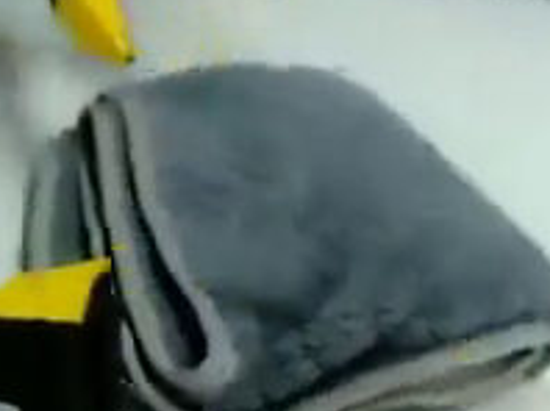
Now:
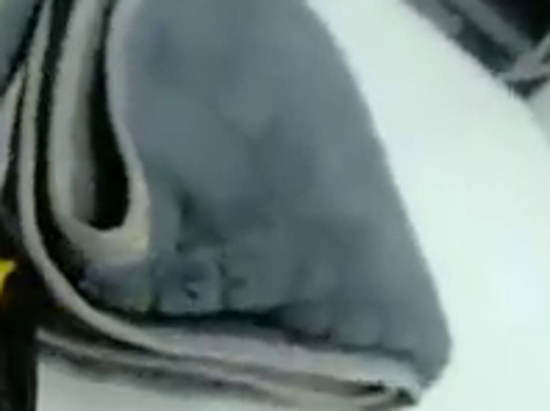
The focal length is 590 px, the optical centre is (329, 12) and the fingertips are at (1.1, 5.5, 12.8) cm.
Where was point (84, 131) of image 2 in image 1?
[156, 292]
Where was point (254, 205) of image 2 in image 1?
[323, 273]
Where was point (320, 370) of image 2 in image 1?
[455, 364]
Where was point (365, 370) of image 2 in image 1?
[495, 346]
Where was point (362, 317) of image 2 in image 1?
[465, 308]
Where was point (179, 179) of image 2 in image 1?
[246, 293]
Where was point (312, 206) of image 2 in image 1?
[382, 239]
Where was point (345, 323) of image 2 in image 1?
[448, 322]
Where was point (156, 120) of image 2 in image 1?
[211, 253]
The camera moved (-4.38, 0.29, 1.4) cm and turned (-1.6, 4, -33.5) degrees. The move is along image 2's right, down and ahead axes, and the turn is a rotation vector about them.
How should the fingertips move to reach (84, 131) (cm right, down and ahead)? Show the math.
Match in image 1: (156, 292)
Lens distortion: too large to triangulate
Depth by eye ≈ 14.0 cm
Right of the camera ≈ -6.3 cm
Down from the camera ≈ 3.1 cm
Offset = (right, down, depth) - fingertips = (-6.3, 3.1, 14.0) - (1.1, 5.5, 12.8) = (-7.4, -2.4, 1.2) cm
Between the fingers? no
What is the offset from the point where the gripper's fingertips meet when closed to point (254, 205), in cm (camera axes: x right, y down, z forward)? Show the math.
Match in image 1: (323, 273)
Lens distortion: too large to triangulate
Depth by eye ≈ 15.5 cm
Right of the camera ≈ -2.1 cm
Down from the camera ≈ 5.3 cm
Offset = (right, down, depth) - fingertips = (-2.1, 5.3, 15.5) - (1.1, 5.5, 12.8) = (-3.2, -0.2, 2.7) cm
Between the fingers? no
